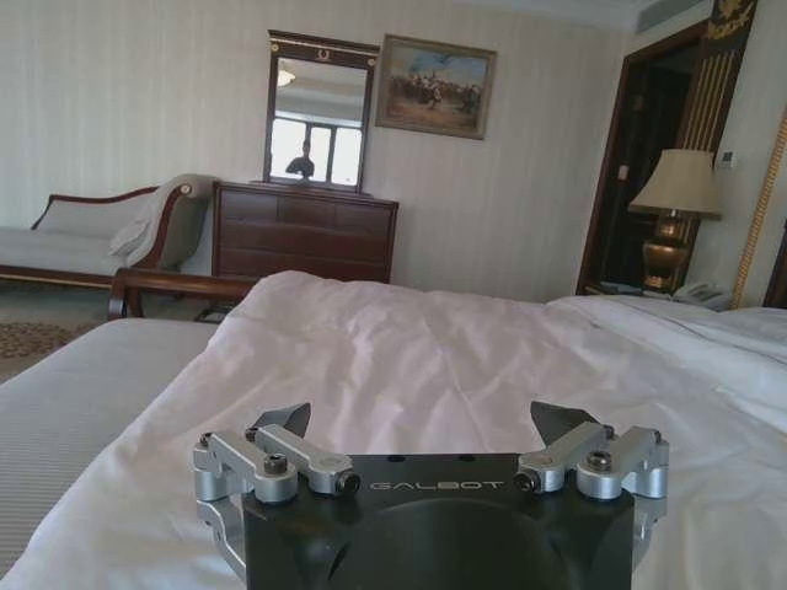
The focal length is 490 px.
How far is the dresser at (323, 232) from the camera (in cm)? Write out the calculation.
True size ≈ 113.2 cm
Edge pixels: (214, 229), (394, 235)
Size in pixels = sqrt((394 - 214)^2 + (235 - 229)^2) = 180 px
Distance = focal length * true size / size in pixels = 490 * 113.2 / 180 = 308.2 cm
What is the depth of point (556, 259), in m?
3.85
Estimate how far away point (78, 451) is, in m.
0.83
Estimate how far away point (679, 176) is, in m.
2.37
